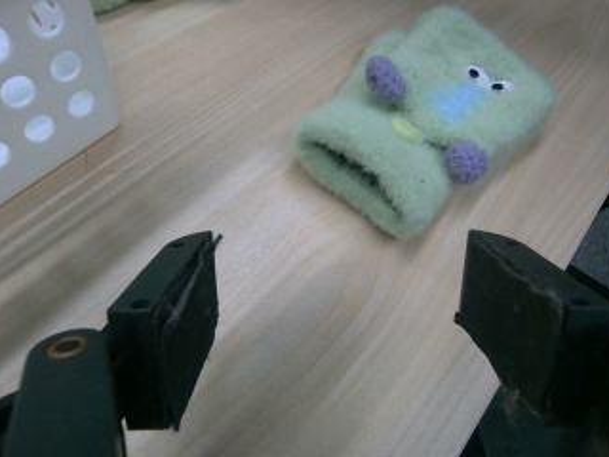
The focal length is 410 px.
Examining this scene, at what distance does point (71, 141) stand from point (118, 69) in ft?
0.160

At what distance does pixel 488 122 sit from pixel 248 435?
0.147 metres

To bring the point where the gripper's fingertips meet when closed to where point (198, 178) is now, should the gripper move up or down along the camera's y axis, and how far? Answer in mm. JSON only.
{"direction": "up", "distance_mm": 26}

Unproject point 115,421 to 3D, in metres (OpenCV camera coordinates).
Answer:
(-0.023, 0.024, 0.050)

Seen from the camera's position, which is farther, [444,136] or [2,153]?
[444,136]

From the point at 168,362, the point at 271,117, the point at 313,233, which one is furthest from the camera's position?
the point at 271,117

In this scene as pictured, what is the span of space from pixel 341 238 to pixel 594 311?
0.093 m

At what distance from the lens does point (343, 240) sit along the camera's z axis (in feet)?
0.492

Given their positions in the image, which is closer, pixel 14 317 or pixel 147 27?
pixel 14 317

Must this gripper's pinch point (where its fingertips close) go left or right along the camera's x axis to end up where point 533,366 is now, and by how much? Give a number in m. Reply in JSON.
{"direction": "right", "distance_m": 0.029}

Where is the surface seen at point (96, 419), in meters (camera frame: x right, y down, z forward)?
(-0.026, 0.024, 0.051)

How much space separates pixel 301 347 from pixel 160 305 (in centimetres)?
7.0

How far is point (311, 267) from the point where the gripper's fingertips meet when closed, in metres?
0.031

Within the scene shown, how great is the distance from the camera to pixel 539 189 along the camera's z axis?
0.579 ft

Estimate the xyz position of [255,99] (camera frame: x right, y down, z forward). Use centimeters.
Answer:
(-2.1, -5.5, 17.6)

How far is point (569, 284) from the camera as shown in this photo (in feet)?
0.232

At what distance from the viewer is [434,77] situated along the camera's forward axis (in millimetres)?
172

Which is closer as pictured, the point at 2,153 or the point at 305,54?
the point at 2,153

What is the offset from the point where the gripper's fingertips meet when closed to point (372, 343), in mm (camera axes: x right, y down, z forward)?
(11, 30, 20)

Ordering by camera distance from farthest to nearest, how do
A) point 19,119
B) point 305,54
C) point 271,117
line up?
point 305,54 > point 271,117 > point 19,119

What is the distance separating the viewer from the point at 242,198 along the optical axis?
0.152 metres

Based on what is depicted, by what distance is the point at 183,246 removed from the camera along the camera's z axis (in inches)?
3.46

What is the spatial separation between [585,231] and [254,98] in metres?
0.149

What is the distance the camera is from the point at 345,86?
183 mm

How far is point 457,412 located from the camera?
12.7 cm

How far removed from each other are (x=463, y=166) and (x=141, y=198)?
0.118 meters

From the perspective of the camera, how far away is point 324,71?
191 mm
